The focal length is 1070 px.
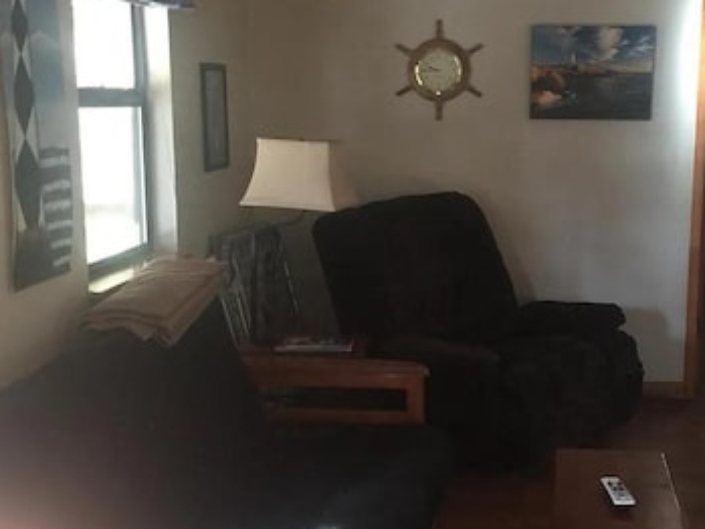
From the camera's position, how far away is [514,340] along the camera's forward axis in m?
4.48

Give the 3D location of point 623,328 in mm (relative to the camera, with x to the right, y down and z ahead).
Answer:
(1305, 306, 5055)

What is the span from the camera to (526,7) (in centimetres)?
491

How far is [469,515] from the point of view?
3.71 metres

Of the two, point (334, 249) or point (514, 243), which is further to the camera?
point (514, 243)

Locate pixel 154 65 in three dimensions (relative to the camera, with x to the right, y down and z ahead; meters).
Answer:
(-0.70, -0.71, 3.95)

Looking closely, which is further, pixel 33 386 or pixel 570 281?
pixel 570 281

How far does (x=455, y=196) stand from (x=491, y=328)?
633mm

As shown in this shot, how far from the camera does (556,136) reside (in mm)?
4989

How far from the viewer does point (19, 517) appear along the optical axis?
2004 millimetres

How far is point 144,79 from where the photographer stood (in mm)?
3926

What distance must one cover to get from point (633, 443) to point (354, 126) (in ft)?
6.43

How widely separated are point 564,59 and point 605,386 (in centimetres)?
158

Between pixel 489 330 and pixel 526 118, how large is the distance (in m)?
1.07

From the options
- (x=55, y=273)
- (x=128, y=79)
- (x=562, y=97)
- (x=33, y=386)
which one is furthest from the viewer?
(x=562, y=97)

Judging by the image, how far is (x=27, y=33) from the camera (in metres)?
2.79

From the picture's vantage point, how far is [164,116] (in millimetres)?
3970

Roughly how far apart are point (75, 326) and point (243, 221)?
1.83m

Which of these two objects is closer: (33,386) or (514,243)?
(33,386)

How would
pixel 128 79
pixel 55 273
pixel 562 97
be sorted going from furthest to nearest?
pixel 562 97 > pixel 128 79 > pixel 55 273

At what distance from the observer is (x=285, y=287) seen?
15.4 ft

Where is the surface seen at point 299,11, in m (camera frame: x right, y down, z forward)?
(-0.24, -1.18, 5.06)

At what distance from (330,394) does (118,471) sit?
1610 millimetres
